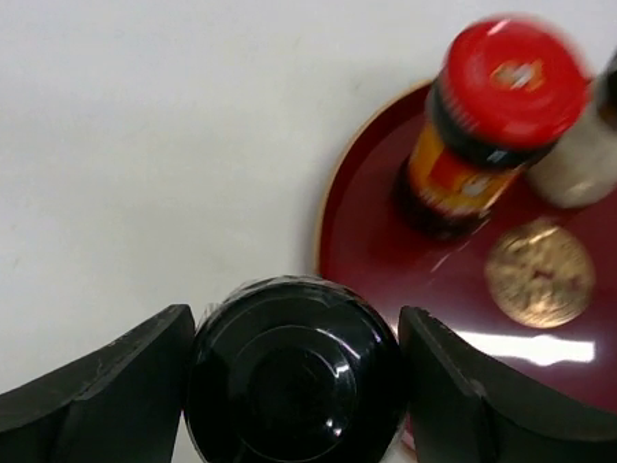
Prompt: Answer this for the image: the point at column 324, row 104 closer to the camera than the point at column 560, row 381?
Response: no

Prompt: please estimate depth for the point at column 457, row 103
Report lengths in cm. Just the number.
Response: 23.9

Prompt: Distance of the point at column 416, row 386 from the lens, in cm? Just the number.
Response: 12.7

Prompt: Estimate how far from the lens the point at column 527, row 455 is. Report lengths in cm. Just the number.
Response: 6.1

